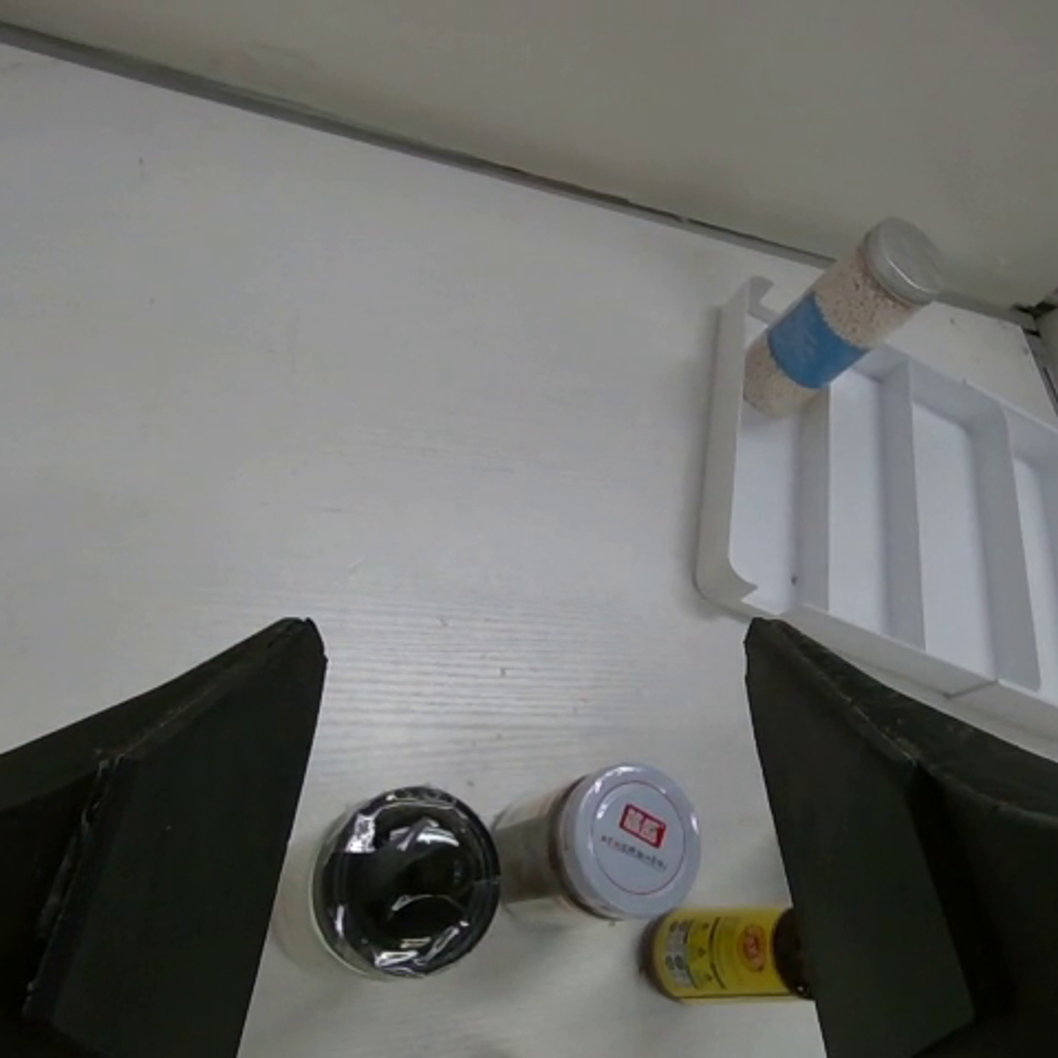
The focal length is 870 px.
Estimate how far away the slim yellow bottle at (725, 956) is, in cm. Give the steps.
True span ≈ 3.8 cm
Edge pixels: (724, 910), (727, 1000)
Span in the image = √((727 − 724)² + (1000 − 910)²) = 90 px
Distance from the camera = focal length × true span / span in the image = 870 × 3.8 / 90 = 36.7 cm
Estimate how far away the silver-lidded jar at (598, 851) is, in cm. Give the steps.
True span ≈ 5.4 cm
Edge pixels: (588, 775), (607, 917)
Span in the image = √((607 − 588)² + (917 − 775)²) = 143 px
Distance from the camera = focal length × true span / span in the image = 870 × 5.4 / 143 = 32.9 cm
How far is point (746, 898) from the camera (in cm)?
46.7
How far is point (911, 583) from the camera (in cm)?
60.2
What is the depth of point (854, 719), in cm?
9.7
